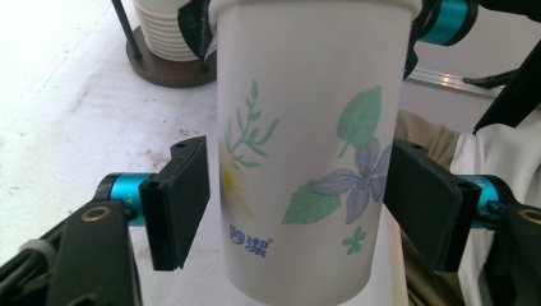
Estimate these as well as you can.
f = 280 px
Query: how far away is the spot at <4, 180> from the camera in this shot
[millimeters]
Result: about 197 millimeters
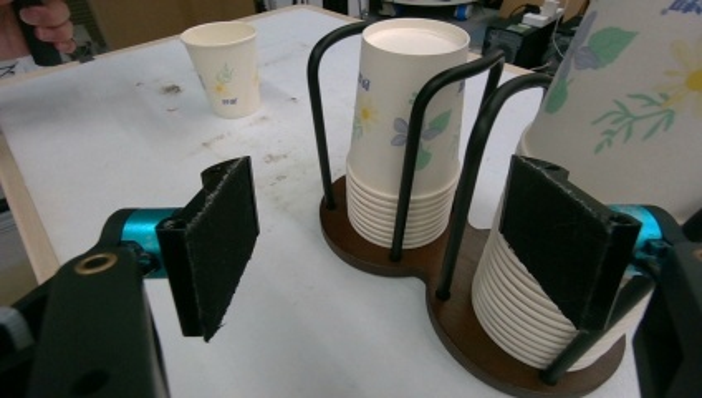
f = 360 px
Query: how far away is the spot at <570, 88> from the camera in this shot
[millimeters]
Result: about 116 millimeters
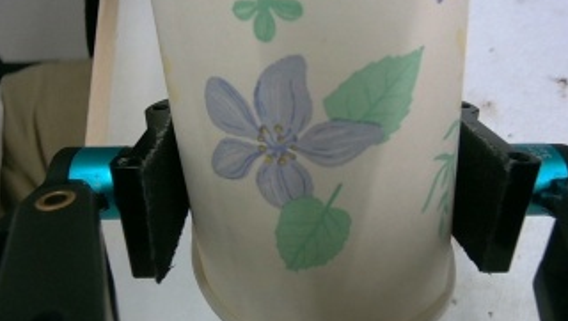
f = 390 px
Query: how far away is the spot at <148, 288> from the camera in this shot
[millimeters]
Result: about 178 millimeters
